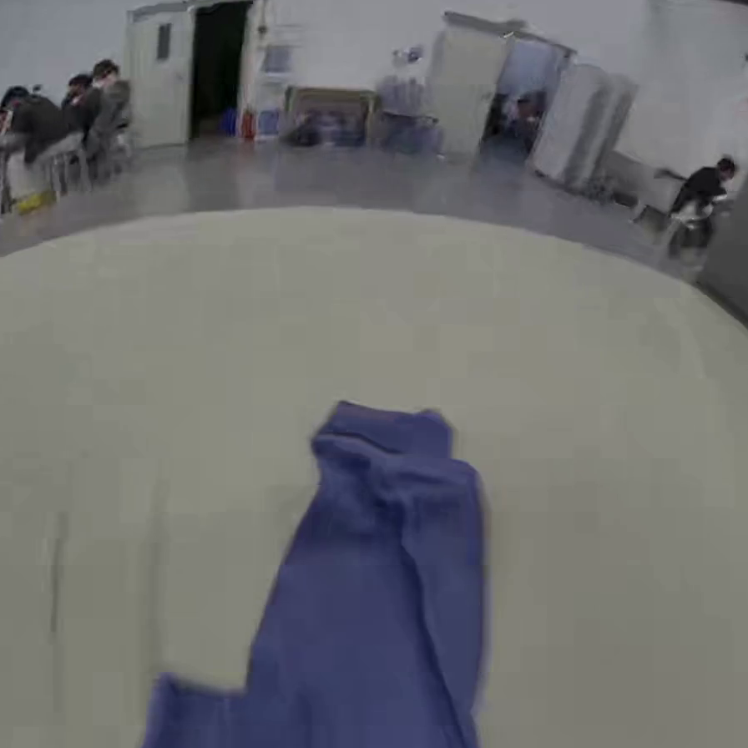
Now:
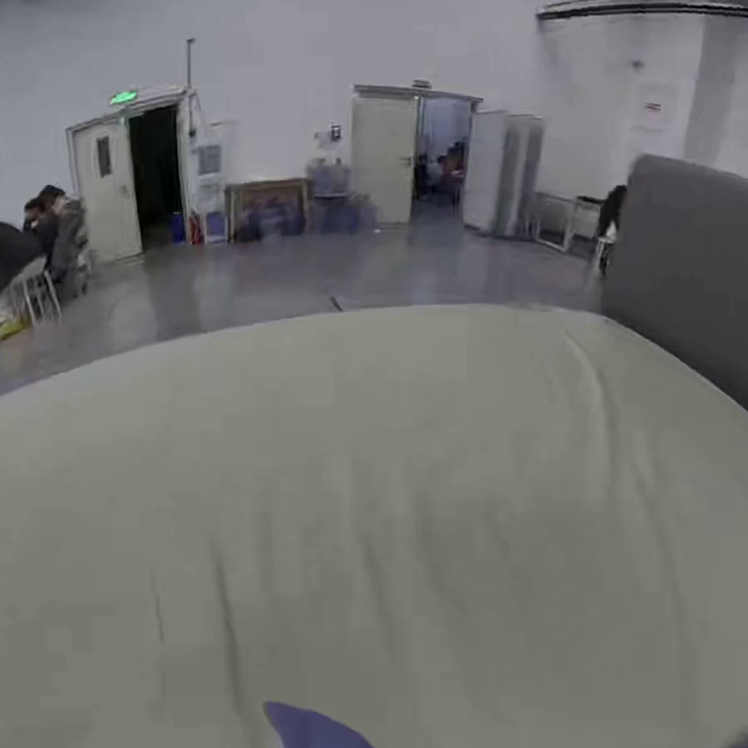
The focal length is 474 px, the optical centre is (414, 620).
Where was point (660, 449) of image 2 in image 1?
out of view
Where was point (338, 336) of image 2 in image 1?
[391, 239]
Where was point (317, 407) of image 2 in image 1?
[348, 324]
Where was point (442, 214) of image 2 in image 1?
[511, 156]
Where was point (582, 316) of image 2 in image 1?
[672, 282]
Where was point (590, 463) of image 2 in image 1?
[720, 493]
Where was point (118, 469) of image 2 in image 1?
[42, 383]
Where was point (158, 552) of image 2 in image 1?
[52, 539]
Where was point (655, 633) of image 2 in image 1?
out of view
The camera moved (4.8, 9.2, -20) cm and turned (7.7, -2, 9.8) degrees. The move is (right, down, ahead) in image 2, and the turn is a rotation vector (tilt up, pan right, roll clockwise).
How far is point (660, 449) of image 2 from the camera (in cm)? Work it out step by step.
Match in image 1: out of view, so can't triangulate
Depth by eye ≈ 63.7 cm
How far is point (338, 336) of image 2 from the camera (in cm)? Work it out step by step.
Match in image 1: (391, 239)
Lens distortion: too large to triangulate
Depth by eye ≈ 81.7 cm
